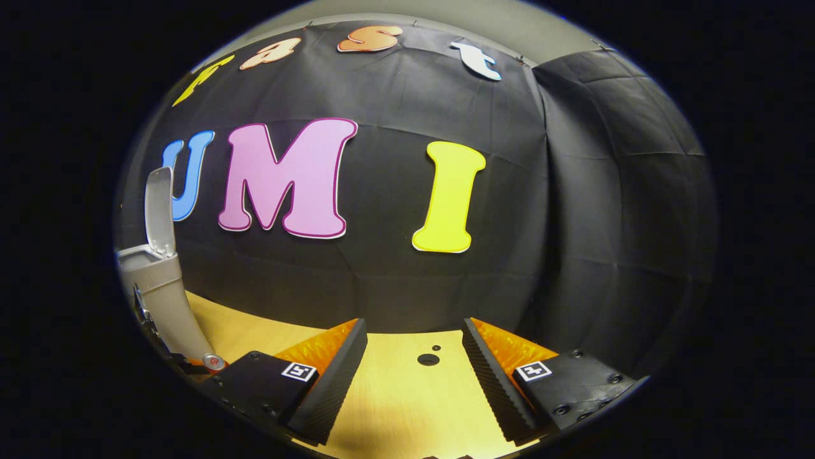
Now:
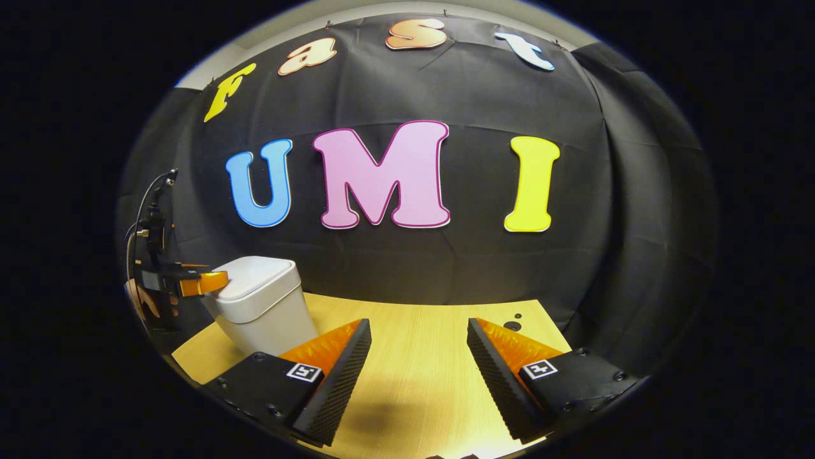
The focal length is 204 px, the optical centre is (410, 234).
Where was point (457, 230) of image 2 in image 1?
[357, 244]
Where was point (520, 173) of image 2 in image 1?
[434, 183]
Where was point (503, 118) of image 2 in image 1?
[424, 122]
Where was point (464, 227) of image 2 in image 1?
[366, 241]
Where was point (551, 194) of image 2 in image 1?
[472, 210]
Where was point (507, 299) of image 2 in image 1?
[422, 329]
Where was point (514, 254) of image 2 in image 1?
[427, 278]
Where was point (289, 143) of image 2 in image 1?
[212, 134]
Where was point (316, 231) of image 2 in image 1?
[214, 231]
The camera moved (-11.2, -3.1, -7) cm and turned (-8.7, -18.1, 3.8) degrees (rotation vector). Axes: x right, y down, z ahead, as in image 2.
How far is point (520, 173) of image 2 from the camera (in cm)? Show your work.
Match in image 1: (434, 183)
Lens distortion: too large to triangulate
Depth by eye: about 48.7 cm
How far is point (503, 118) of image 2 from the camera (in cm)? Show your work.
Match in image 1: (424, 122)
Lens distortion: too large to triangulate
Depth by eye: about 43.7 cm
